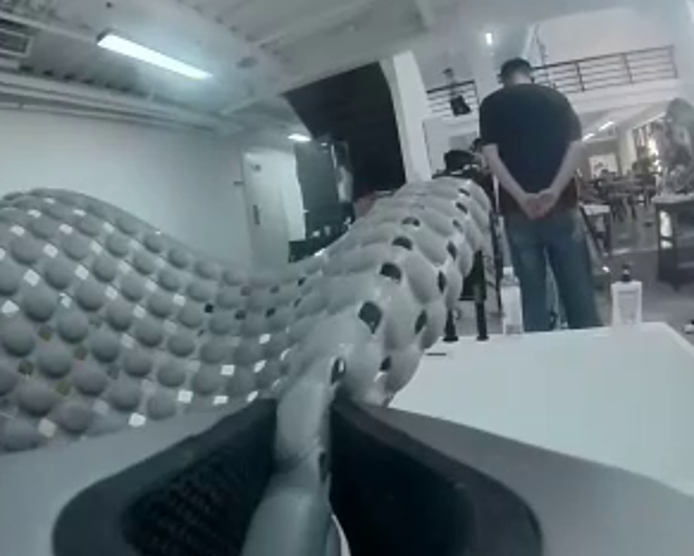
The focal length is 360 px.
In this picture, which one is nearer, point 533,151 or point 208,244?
point 533,151

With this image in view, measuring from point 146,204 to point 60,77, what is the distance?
1622 mm

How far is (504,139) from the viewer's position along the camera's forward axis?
1.644 metres

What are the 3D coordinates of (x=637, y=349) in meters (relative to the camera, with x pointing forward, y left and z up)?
(0.806, -0.749, -0.204)

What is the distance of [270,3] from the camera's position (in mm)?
2317

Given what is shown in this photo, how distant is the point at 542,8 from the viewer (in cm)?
259.8

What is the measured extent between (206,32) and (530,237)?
110.18 inches

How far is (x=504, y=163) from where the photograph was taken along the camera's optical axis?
1678 millimetres

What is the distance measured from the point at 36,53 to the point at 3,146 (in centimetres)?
85.8

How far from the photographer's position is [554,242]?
1.645 metres

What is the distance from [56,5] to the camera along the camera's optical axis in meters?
1.580

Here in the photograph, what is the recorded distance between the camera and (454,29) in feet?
9.527

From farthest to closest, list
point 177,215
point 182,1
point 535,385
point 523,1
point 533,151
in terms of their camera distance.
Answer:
point 177,215 > point 523,1 > point 182,1 > point 533,151 > point 535,385

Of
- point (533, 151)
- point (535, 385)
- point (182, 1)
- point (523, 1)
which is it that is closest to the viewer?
point (535, 385)

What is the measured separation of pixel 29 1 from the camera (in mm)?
1416

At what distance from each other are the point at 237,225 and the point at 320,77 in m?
2.500

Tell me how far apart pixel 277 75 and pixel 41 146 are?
253.0 centimetres

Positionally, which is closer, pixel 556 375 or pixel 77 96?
pixel 556 375

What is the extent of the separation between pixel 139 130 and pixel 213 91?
0.991 metres

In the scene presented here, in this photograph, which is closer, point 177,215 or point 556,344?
point 556,344

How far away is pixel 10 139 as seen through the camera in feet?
7.079

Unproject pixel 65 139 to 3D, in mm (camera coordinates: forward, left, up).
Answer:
(2639, 2668, 1247)

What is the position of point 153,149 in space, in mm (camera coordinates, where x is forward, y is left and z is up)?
(3655, 2265, 1473)
